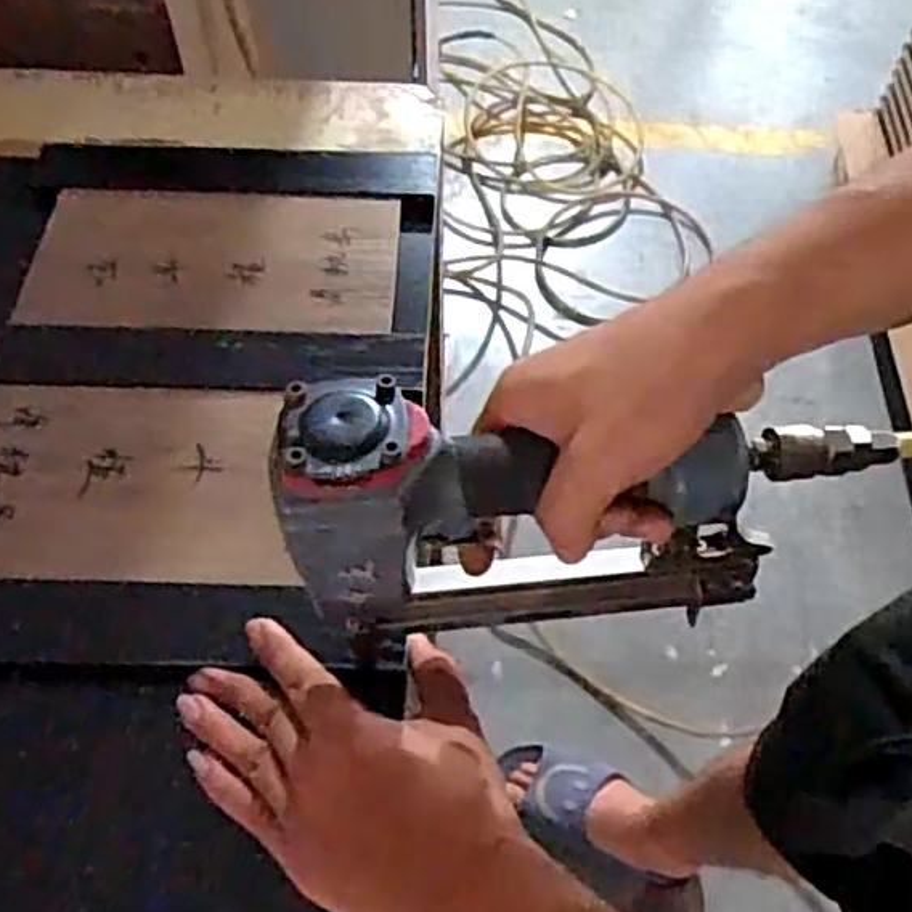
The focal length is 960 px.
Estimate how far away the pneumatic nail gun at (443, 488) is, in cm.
43.5
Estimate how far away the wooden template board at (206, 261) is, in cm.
66.7
